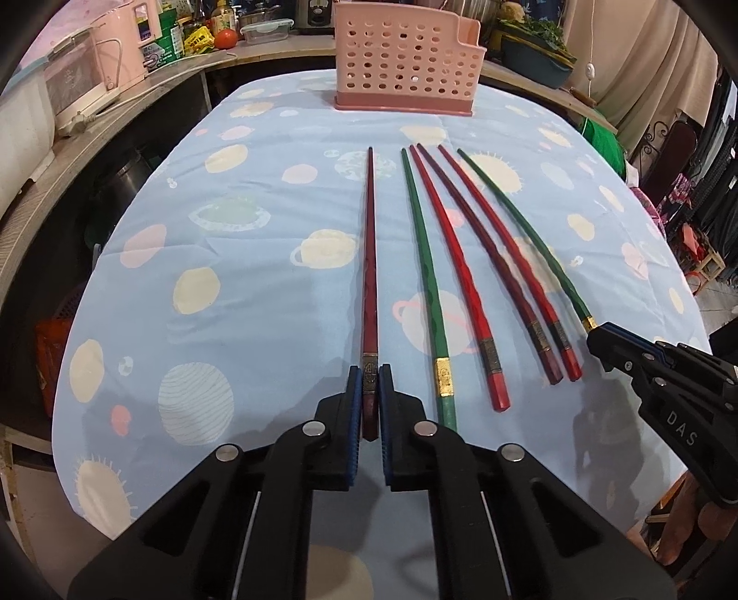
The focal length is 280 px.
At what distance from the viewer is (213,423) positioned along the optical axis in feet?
0.379

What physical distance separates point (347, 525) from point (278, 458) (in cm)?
7.1

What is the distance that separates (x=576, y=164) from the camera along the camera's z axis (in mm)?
281

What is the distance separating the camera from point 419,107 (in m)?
0.296

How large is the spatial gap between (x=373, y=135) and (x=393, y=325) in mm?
209

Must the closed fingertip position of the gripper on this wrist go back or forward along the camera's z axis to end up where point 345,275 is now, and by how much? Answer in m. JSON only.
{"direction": "forward", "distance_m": 0.034}

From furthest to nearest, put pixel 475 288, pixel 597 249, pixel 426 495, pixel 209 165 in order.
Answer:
pixel 209 165 → pixel 597 249 → pixel 475 288 → pixel 426 495

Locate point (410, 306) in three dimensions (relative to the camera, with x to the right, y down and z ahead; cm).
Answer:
(2.2, 0.4, 15.7)

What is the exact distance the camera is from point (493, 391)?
0.431ft

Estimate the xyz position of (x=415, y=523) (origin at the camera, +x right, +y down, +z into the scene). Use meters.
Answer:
(0.021, 0.102, 0.098)

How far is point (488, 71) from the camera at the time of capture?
442 millimetres

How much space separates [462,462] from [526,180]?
0.883ft

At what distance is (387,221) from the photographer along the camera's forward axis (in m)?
0.189

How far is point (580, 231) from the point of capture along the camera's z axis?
0.204 m

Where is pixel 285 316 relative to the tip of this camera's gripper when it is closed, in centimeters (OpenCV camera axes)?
(-4.6, -2.6, 1.8)

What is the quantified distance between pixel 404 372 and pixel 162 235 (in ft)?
0.668

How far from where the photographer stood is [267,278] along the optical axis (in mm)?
161

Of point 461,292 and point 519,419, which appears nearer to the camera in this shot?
point 519,419

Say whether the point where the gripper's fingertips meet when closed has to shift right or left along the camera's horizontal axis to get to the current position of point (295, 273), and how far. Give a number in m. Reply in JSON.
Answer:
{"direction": "left", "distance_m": 0.043}

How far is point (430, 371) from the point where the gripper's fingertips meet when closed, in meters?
0.032

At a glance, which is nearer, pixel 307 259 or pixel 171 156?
pixel 307 259

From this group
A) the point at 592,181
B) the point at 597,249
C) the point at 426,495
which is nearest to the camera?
the point at 426,495

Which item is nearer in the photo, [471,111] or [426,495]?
[426,495]

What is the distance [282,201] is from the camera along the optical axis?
19.6cm

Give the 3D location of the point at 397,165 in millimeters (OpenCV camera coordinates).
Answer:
(24, -116, 227)

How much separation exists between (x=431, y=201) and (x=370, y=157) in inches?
2.90

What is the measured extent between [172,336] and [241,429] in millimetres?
71
